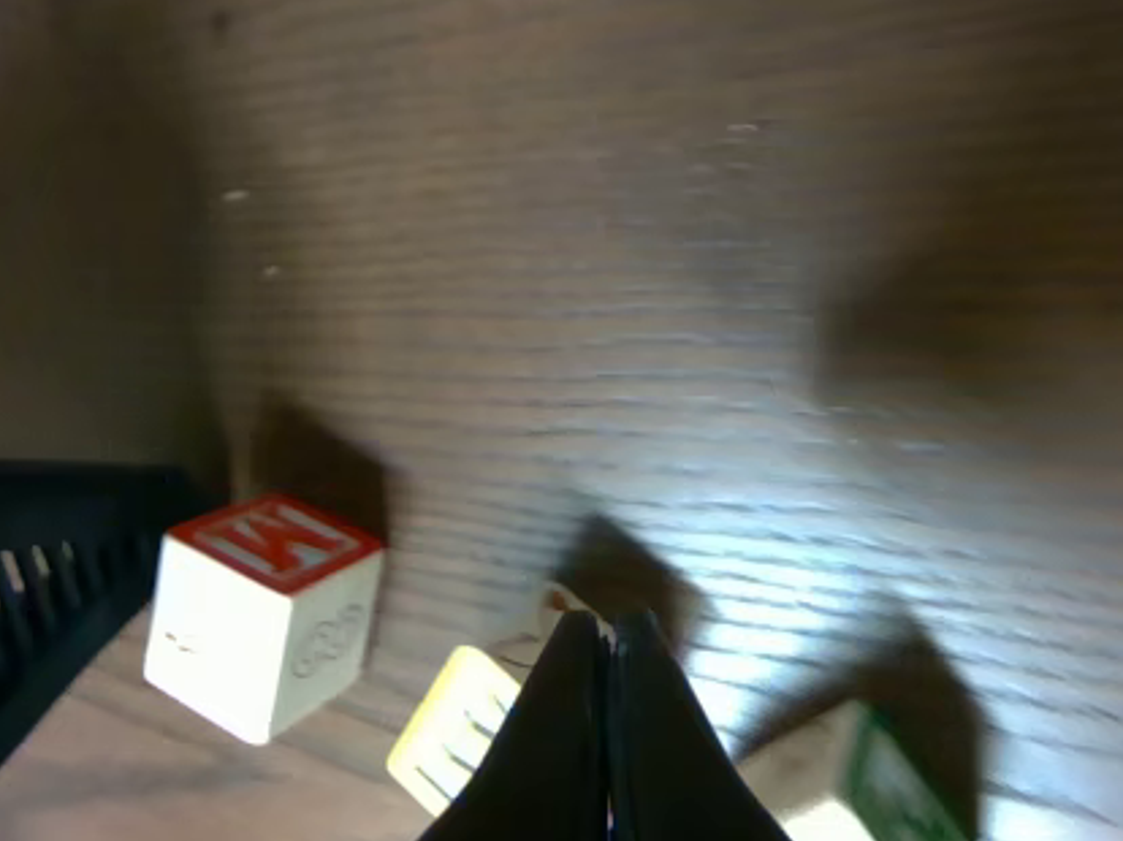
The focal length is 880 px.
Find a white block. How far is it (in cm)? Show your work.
Pixel: (267, 568)
Edge pixels: (238, 737), (283, 497)
Span in pixels = sqrt((283 - 238)^2 + (737 - 497)^2) = 244 px
Real span ≈ 4.4 cm
Distance from the camera = focal length * real span / span in pixels = 880 * 4.4 / 244 = 15.9 cm
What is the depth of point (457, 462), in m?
0.164
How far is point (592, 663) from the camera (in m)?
0.079
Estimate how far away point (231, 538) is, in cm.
16.1
